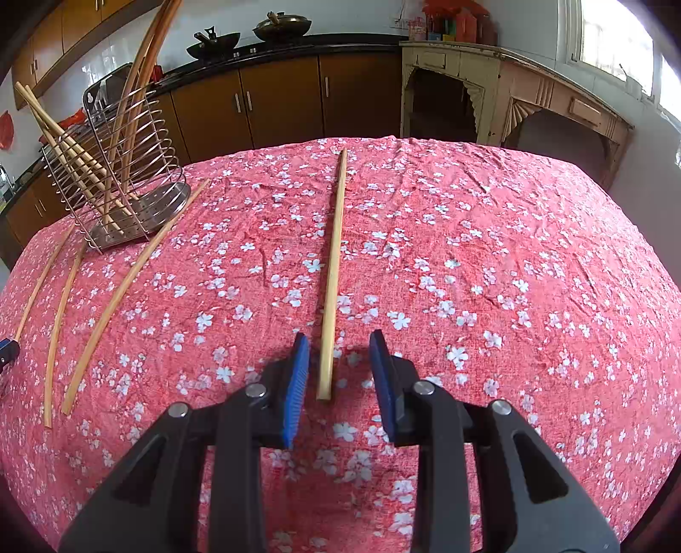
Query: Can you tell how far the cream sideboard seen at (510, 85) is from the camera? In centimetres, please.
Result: It's 38.8 centimetres away.
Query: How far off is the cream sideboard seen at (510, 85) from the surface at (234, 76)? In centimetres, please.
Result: I get 113.5 centimetres.
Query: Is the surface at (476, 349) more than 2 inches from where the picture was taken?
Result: Yes.
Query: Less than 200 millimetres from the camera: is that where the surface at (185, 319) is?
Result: Yes.
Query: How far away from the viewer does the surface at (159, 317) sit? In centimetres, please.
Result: 14.1 centimetres from the camera.
